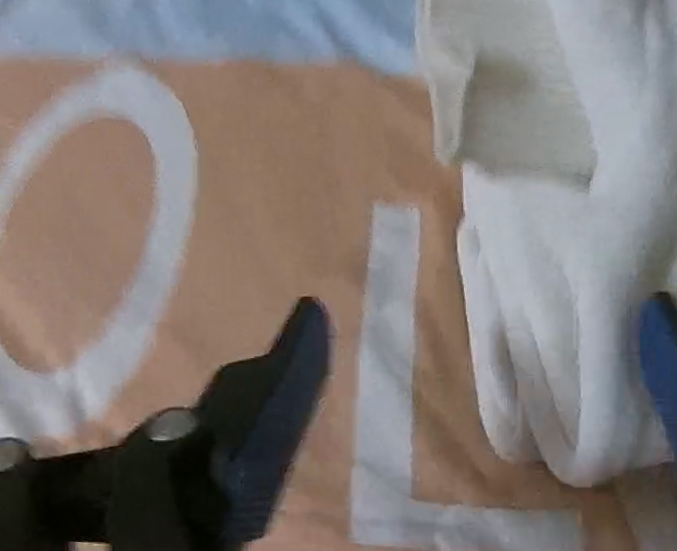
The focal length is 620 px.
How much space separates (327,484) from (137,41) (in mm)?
209

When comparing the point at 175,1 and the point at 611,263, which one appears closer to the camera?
the point at 611,263

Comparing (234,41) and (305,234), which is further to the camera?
(234,41)

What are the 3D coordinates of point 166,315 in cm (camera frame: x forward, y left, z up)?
(20.1, 5.7, -1.5)

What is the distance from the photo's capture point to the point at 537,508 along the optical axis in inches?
6.26

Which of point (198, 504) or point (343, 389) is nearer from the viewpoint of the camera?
point (198, 504)

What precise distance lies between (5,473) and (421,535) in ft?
0.380

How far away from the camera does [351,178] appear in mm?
217

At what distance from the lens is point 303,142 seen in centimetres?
22.7

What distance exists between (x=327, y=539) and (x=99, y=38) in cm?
23.7

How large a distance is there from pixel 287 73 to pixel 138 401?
141mm

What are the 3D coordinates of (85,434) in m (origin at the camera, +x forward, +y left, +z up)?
(0.185, 0.083, -0.054)

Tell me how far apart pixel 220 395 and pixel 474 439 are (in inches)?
3.98

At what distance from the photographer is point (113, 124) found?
0.797ft

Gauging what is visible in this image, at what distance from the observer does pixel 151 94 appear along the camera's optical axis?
0.248 meters

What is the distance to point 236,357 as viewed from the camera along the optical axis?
7.56 inches

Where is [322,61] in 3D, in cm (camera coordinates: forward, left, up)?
(24.5, 0.8, 8.7)

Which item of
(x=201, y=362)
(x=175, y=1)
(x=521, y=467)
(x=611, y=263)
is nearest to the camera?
(x=611, y=263)

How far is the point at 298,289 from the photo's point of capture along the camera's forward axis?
0.200m

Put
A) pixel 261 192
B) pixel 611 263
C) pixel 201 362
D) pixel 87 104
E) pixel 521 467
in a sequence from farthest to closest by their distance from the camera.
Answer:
pixel 87 104 > pixel 261 192 > pixel 201 362 > pixel 521 467 > pixel 611 263

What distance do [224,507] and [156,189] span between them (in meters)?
0.167

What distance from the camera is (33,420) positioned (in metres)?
0.188

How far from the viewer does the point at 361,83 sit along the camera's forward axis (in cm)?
23.7
